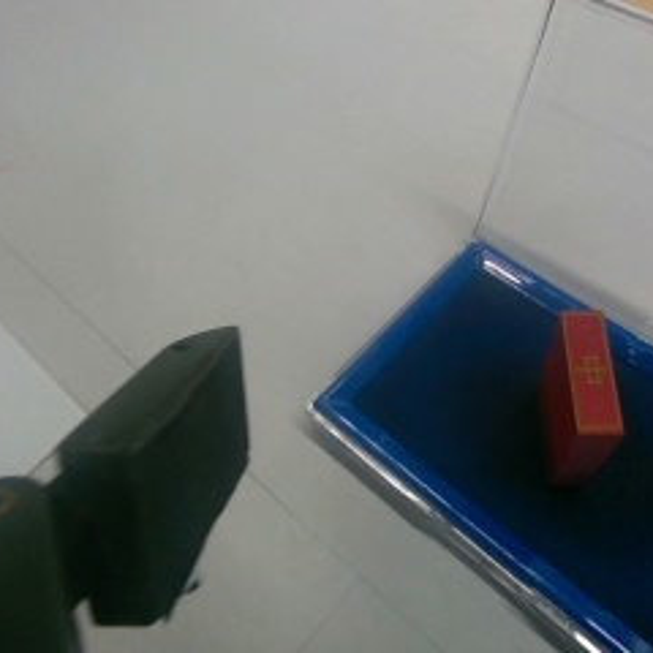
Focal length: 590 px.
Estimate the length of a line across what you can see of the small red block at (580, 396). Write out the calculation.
Physical span ≈ 4.4 cm
Edges: (571, 310), (589, 478)
Apparent span = √((589 − 571)² + (478 − 310)²) = 169 px
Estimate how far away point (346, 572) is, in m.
0.169
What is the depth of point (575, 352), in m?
0.139
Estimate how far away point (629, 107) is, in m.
0.268
